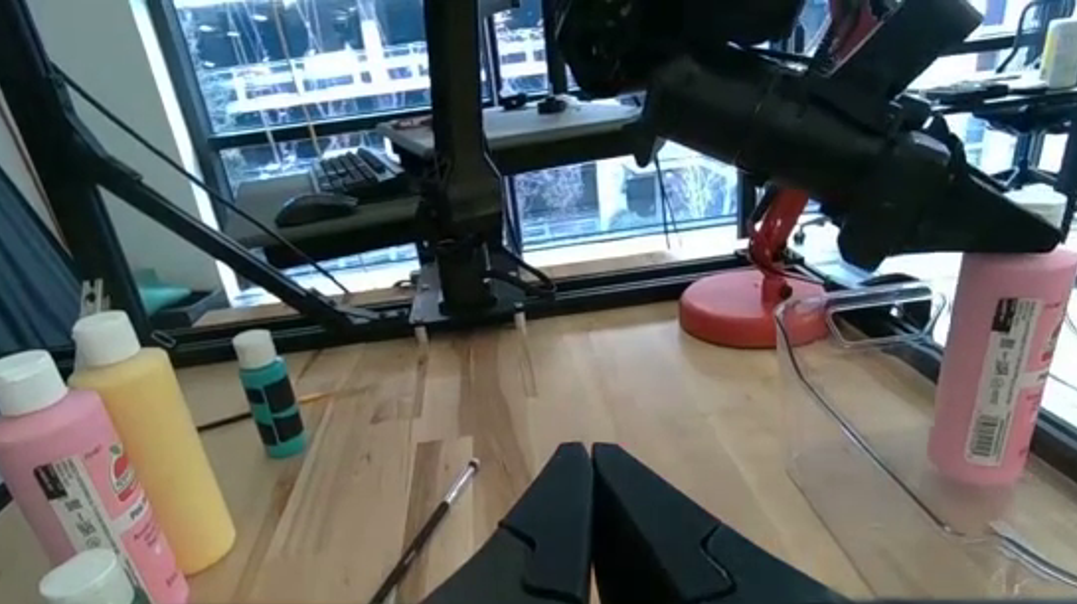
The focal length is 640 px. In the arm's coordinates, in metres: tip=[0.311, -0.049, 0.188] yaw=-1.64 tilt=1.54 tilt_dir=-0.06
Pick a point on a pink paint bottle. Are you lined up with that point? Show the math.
Pink paint bottle: at (998, 356)
Spot straight below the gripper: below the picture
Gap right in the picture: about 0.226 m
Gap up in the picture: about 0.223 m
Picture right, in the arm's axes = (cos(yaw), sin(yaw)) = (cos(-1.64), sin(-1.64)) = (-0.069, -0.998)
Picture up, in the arm's axes = (-sin(yaw), cos(yaw)) = (0.998, -0.069)
Move = gap right * picture right + gap up * picture up = 0.226 * (-0.069, -0.998) + 0.223 * (0.998, -0.069) = (0.207, -0.241) m
Target = tip + move = (0.311, -0.049) + (0.207, -0.241) = (0.518, -0.290) m
Length of the move = sqrt(0.207^2 + (-0.241)^2) = 0.318 m
Lined up (within 0.02 m)? 0.318 >= 0.02, so no
